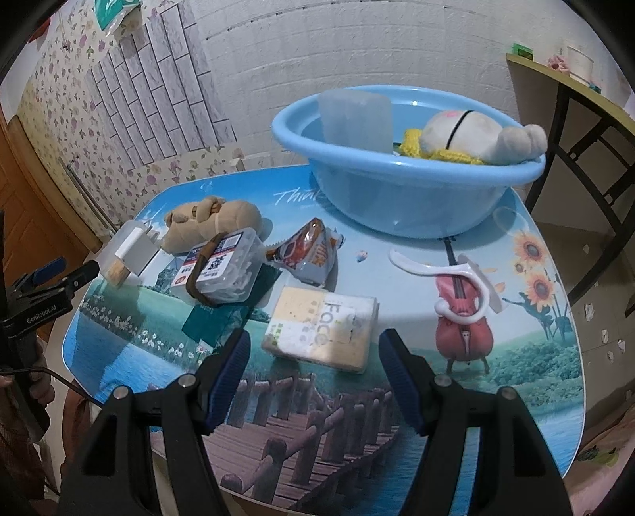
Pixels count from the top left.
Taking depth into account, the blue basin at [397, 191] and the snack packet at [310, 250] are 7 cm apart.
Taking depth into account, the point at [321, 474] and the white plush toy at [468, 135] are 23 cm apart.
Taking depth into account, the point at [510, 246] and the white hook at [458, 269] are 8 cm apart.
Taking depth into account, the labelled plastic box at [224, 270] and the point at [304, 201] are 14 cm apart.
